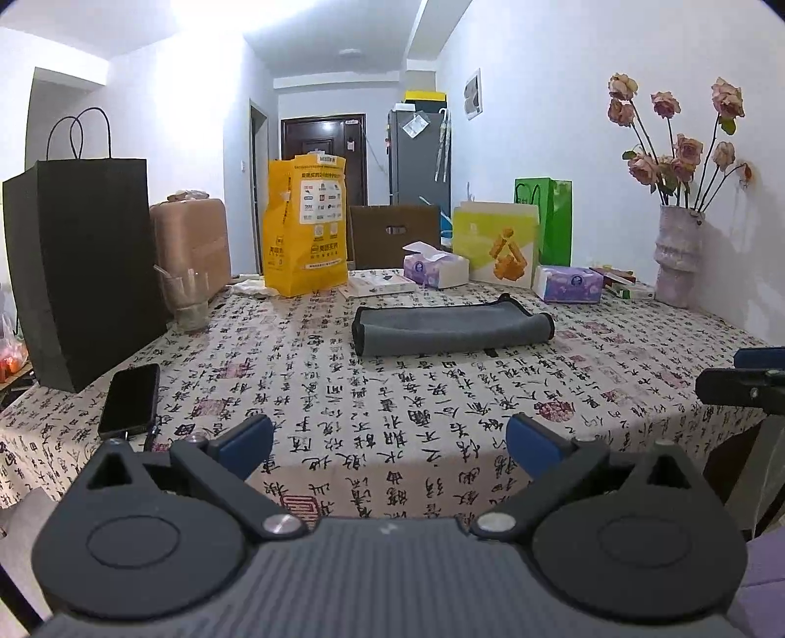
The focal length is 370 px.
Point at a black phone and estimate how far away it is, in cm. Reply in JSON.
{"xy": [130, 400], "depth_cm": 35.0}
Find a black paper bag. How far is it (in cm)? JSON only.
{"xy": [84, 265], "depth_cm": 38.1}
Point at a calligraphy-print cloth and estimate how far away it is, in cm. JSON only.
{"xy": [344, 393], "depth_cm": 40.4}
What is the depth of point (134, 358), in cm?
48.2
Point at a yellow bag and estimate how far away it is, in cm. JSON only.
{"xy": [304, 226], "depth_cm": 74.2}
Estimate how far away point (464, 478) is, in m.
0.30
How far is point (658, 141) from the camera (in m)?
0.76
